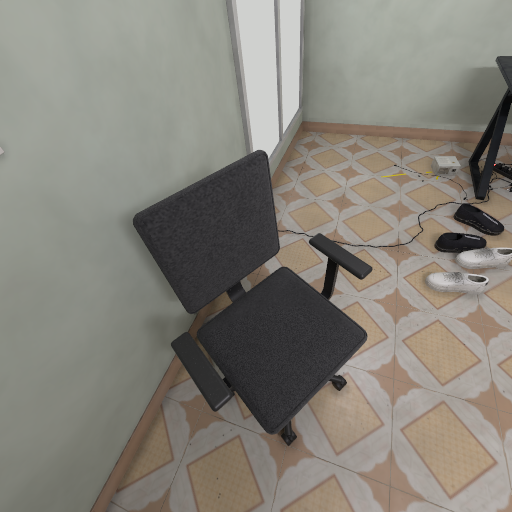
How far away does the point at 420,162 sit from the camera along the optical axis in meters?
2.304

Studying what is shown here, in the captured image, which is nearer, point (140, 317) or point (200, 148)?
point (140, 317)

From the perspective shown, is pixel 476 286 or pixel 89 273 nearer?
pixel 89 273

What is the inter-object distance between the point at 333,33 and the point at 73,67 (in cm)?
230.1

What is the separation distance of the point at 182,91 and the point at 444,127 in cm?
243.3

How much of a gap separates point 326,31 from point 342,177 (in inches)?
45.51

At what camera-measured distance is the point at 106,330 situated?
890mm

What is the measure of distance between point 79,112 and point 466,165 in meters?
2.660

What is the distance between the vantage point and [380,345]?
4.480 ft

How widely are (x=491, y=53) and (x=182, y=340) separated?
280.2 centimetres

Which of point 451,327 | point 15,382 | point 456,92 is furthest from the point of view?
point 456,92

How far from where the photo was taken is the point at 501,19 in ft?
6.005

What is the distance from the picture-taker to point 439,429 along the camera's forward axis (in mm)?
1124

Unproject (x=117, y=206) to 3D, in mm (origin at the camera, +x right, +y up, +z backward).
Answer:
(-419, 150, -830)

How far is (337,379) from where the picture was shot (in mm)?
1208

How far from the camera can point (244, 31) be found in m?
1.313

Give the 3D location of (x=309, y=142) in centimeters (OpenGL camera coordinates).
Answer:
(52.6, 111.5, -269.7)

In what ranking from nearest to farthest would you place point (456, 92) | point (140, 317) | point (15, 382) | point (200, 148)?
point (15, 382)
point (140, 317)
point (200, 148)
point (456, 92)

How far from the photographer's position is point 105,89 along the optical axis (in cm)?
71.6

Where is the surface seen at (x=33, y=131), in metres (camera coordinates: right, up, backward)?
(-0.472, 0.264, -0.583)

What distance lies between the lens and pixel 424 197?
79.67 inches

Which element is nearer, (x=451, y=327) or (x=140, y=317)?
(x=140, y=317)

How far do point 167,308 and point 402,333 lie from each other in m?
1.158
